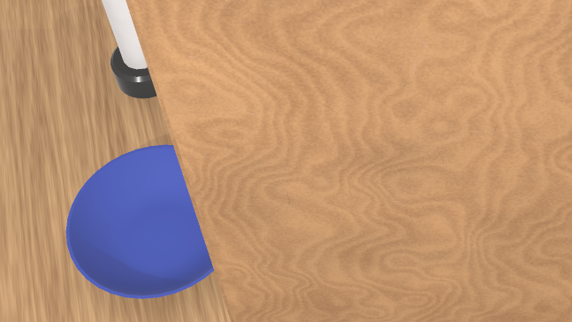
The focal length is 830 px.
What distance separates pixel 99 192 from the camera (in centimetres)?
80.0

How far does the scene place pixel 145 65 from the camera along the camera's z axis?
34.32 inches

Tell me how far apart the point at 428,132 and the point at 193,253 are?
49.4cm

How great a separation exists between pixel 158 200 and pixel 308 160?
0.496 metres

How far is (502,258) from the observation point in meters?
0.387

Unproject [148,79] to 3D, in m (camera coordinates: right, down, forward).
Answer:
(-0.143, -0.085, 0.870)

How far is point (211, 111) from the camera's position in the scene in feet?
1.051

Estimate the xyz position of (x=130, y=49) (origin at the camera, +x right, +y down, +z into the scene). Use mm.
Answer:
(-159, -113, 851)

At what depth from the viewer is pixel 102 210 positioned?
2.625 feet

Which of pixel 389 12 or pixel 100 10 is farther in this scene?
pixel 100 10

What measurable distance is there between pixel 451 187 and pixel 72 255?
48.5cm

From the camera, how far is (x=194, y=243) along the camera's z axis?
78.5cm

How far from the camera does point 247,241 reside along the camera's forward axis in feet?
1.320

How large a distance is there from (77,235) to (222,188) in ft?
1.443

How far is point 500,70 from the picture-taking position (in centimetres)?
28.2
